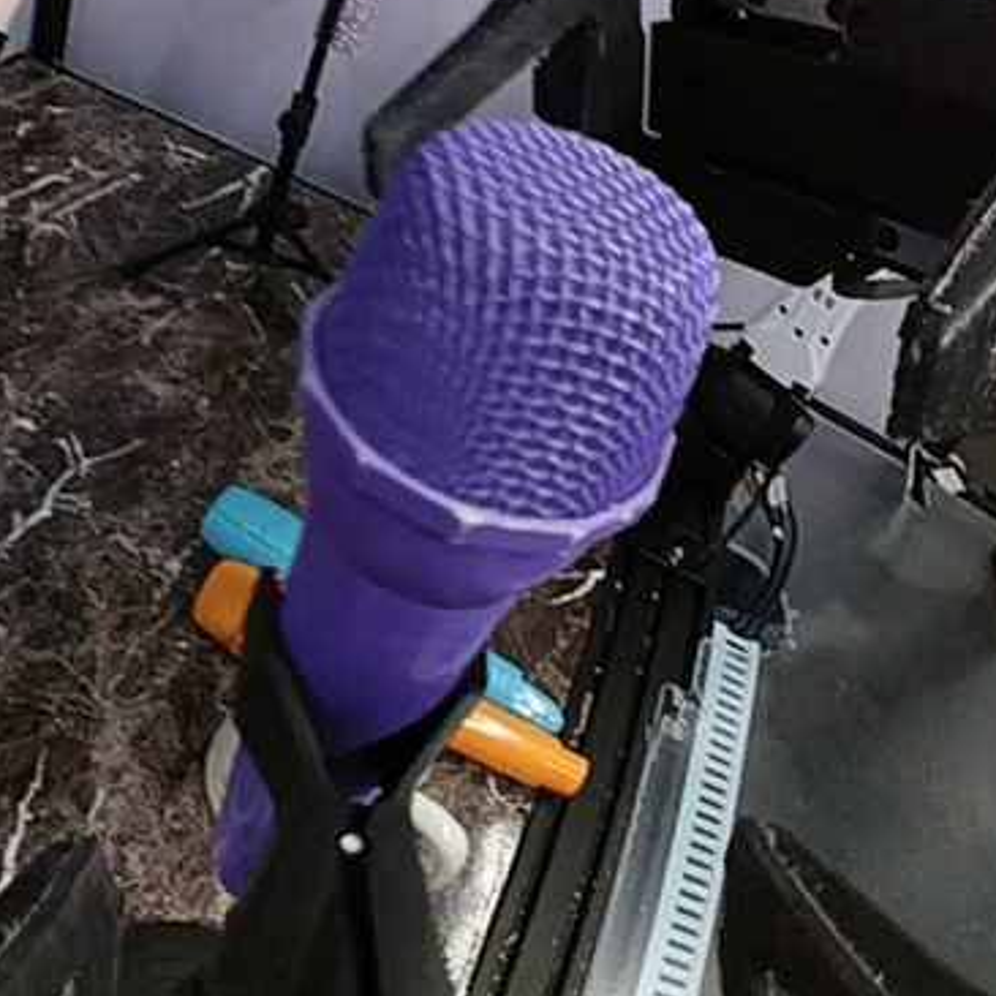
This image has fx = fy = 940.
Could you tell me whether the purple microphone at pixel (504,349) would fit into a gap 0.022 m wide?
No.
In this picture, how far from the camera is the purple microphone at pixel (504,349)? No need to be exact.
4 in.
